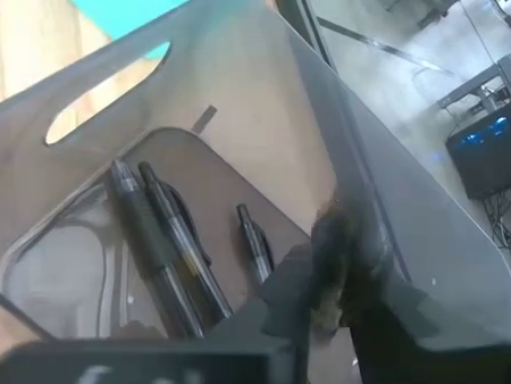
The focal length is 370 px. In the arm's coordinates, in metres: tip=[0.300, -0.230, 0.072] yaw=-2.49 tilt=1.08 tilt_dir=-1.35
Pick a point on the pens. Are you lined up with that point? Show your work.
Pens: pixel (165, 243)
Going straight down, the gripper lands at: (202, 320)
Gap right in the picture: about -0.023 m
Gap up in the picture: about 0.030 m
Picture right, in the arm's axes = (cos(yaw), sin(yaw)) = (cos(-2.49), sin(-2.49)) = (-0.795, -0.606)
Picture up, in the arm's axes = (-sin(yaw), cos(yaw)) = (0.606, -0.795)
Move = gap right * picture right + gap up * picture up = -0.023 * (-0.795, -0.606) + 0.030 * (0.606, -0.795) = (0.036, -0.010) m
New position = tip + move = (0.300, -0.230) + (0.036, -0.010) = (0.336, -0.240) m
Distance to move = sqrt(0.036^2 + (-0.010)^2) = 0.037 m
Lined up (within 0.02 m)? 0.037 >= 0.02, so no
